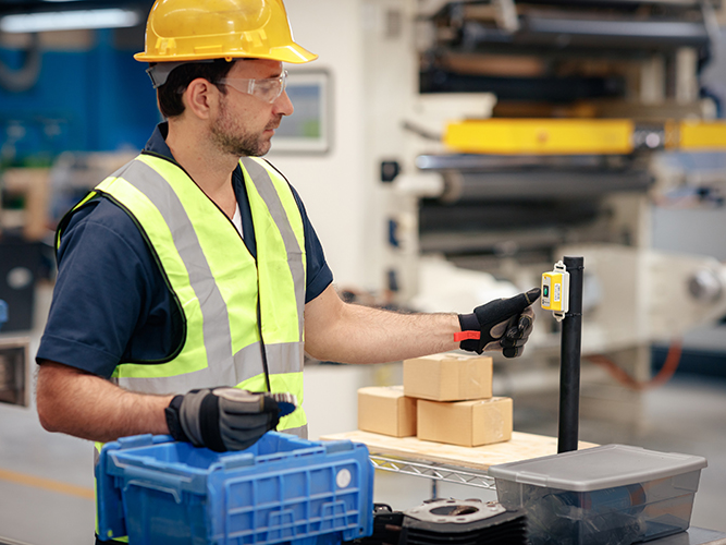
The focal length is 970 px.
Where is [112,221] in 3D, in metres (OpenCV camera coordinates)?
(-0.45, -0.09, 1.73)

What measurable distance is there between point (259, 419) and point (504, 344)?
0.78 metres

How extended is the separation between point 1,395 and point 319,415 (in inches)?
61.2

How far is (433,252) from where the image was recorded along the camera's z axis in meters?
4.99

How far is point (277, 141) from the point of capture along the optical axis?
470 cm

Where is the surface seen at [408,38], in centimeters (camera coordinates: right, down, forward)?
(22, -112, 465)

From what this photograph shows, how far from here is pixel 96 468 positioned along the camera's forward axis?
5.22 ft

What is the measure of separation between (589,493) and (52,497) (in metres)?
3.55

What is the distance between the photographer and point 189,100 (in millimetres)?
1929

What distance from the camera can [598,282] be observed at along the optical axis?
5.43m

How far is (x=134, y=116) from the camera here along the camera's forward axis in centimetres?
1429

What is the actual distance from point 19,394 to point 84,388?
2.06 metres

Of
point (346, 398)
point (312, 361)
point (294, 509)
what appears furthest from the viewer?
point (346, 398)

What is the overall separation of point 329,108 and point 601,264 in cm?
192

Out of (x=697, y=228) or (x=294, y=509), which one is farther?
(x=697, y=228)

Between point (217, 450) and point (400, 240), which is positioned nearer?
point (217, 450)

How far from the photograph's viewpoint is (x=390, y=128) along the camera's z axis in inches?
181

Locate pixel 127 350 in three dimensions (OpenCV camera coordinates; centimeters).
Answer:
(-43, 14, 178)

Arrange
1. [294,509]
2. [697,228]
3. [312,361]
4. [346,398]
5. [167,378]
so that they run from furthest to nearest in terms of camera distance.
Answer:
[697,228] → [346,398] → [312,361] → [167,378] → [294,509]

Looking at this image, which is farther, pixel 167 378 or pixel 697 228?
pixel 697 228

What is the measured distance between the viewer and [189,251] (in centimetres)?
181

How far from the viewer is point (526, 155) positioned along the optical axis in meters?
5.17

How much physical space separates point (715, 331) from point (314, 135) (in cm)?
419
